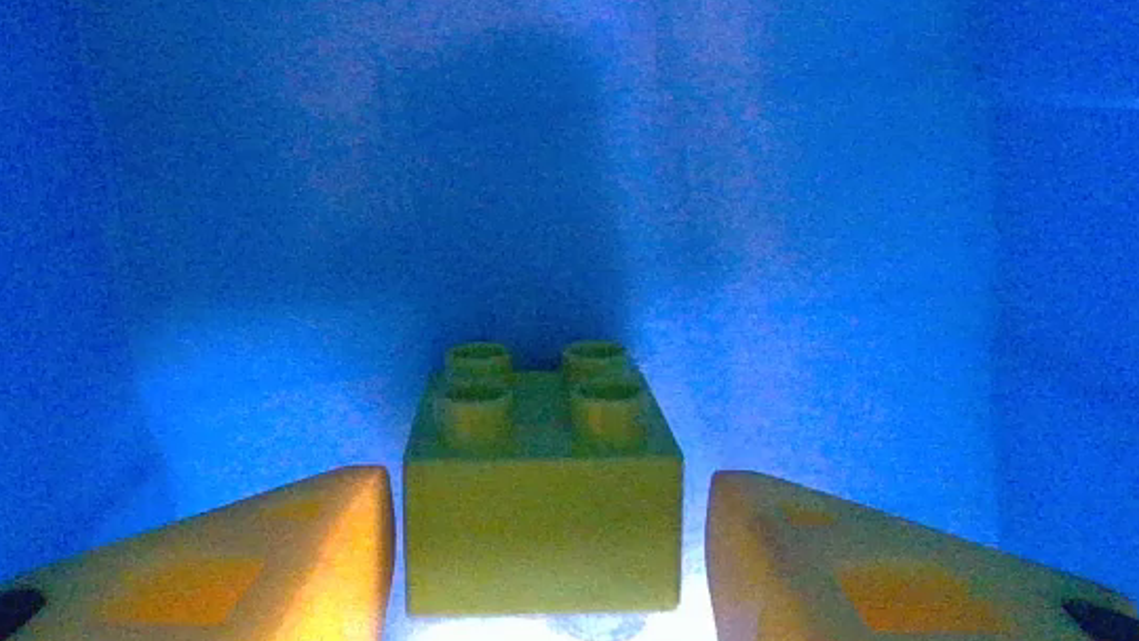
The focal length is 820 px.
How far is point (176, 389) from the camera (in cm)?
11.8
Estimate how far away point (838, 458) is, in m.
0.123
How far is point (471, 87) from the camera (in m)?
0.112
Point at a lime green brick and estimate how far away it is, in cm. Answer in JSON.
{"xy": [538, 435], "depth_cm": 9.6}
